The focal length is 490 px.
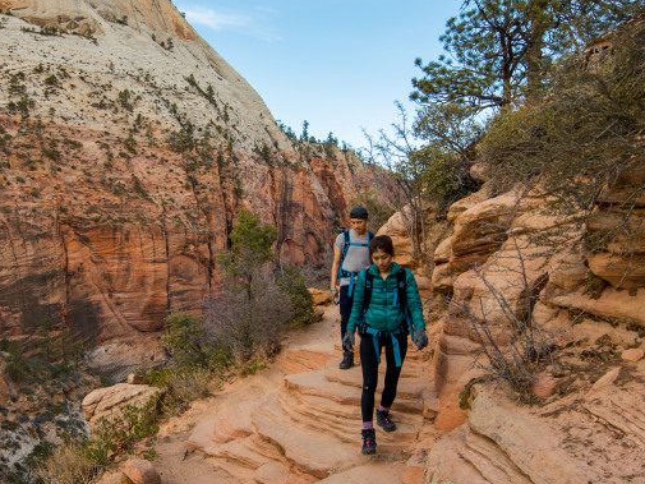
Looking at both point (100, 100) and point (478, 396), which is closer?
point (478, 396)

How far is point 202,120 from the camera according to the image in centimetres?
3685

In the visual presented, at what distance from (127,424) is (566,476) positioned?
570cm

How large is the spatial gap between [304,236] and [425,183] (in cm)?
3182

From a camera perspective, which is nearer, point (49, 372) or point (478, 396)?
point (478, 396)

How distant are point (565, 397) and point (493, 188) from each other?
4.34 meters

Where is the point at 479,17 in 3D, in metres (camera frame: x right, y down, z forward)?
(2.84, -4.13, 9.88)

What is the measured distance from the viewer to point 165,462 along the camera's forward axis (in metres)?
5.21

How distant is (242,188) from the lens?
34.8 meters

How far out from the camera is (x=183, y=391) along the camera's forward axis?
24.2ft

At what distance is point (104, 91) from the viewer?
32.4 metres

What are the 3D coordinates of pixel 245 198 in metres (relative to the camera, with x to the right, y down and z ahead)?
(-5.59, -3.00, 34.88)

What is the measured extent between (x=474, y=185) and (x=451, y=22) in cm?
336

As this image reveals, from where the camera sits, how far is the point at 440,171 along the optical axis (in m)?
9.21

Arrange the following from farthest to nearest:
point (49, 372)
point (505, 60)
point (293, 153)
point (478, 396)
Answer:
point (293, 153)
point (49, 372)
point (505, 60)
point (478, 396)

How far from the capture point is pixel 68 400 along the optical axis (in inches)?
816

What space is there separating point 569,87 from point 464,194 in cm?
578

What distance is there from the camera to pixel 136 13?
4559 cm

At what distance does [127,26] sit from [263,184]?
1973cm

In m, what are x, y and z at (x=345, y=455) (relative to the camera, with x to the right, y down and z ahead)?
(0.19, 1.93, 4.36)

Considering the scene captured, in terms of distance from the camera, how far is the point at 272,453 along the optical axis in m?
4.89

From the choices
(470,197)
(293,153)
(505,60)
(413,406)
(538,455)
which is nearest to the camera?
(538,455)

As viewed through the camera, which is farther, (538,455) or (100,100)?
(100,100)
